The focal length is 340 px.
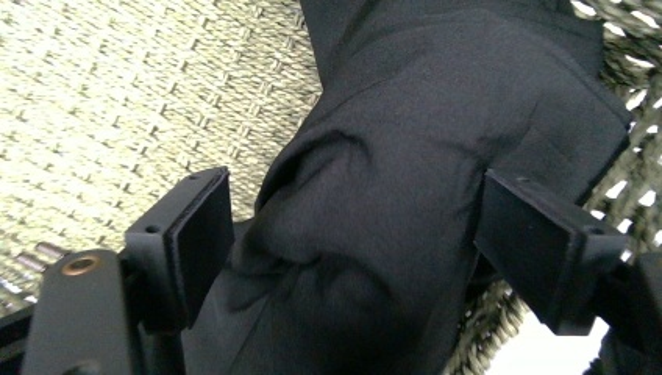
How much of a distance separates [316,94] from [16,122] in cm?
17.6

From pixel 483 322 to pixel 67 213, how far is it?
0.747 feet

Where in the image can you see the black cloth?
(391, 157)

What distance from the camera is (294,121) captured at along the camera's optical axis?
18.4 cm

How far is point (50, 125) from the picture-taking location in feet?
0.637

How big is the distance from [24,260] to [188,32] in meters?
0.171

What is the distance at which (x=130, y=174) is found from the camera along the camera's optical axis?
19.3 centimetres

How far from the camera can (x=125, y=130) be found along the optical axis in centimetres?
19.1

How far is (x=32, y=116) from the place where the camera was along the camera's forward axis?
195 millimetres

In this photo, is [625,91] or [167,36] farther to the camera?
[167,36]

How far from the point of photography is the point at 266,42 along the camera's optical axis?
7.07 inches

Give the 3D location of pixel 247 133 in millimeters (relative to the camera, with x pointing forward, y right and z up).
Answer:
(186, -46, 30)

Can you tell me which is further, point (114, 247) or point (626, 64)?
point (114, 247)

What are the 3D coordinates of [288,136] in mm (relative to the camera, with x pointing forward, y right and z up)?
(185, -24, 28)

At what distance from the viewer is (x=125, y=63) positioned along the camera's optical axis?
186 millimetres

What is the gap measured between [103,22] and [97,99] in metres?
0.042

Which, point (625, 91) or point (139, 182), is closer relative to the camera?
point (625, 91)

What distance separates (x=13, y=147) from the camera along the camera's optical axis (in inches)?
7.79
